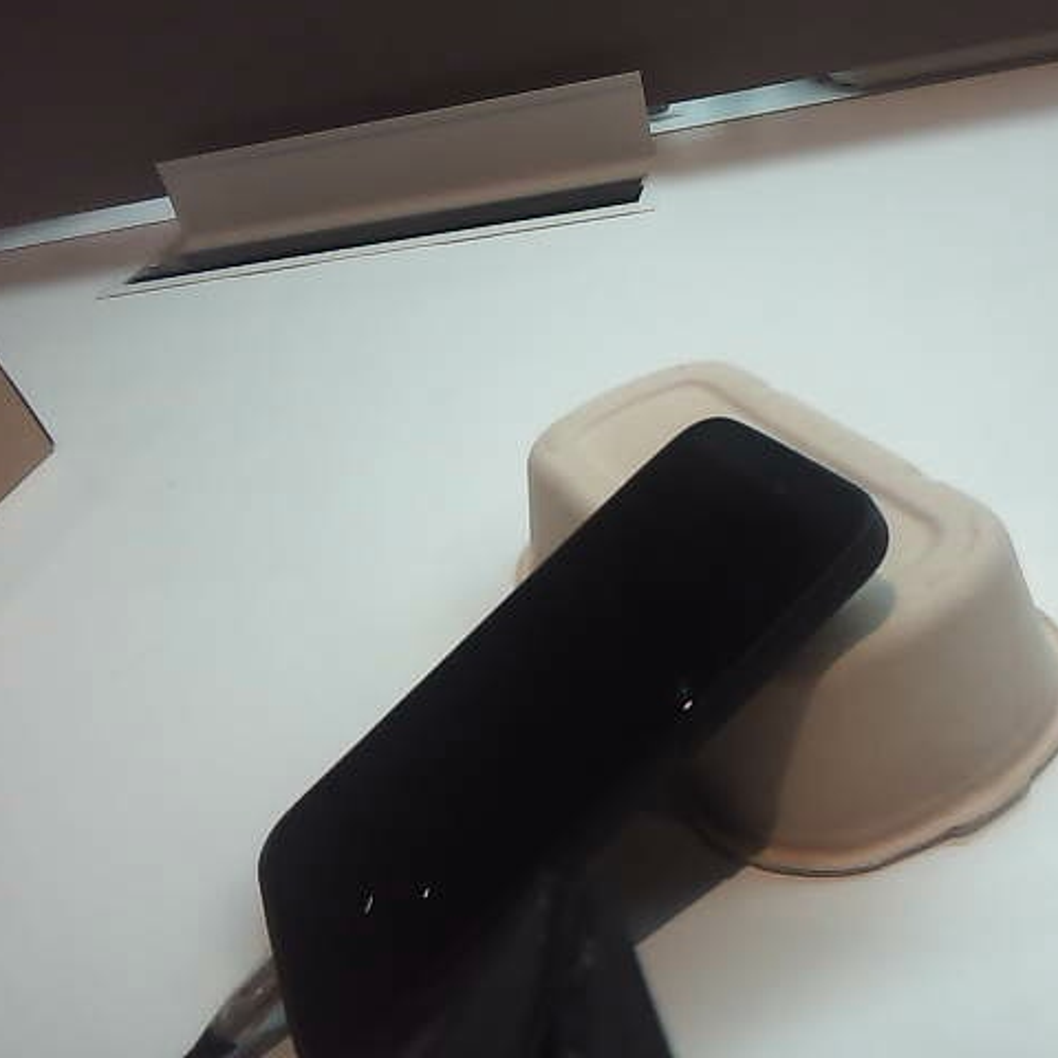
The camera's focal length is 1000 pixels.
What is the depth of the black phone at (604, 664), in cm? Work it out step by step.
Physical size ≈ 16.1 cm
Edge pixels: (284, 1008), (800, 456)
Apparent size = √((800 - 284)² + (1008 - 456)²) = 756 px
Depth = focal length × physical size / apparent size = 1000 × 16.1 / 756 = 21.3 cm
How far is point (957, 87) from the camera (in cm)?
68.5
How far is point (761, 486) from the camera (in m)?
0.234
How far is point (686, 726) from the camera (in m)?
0.202
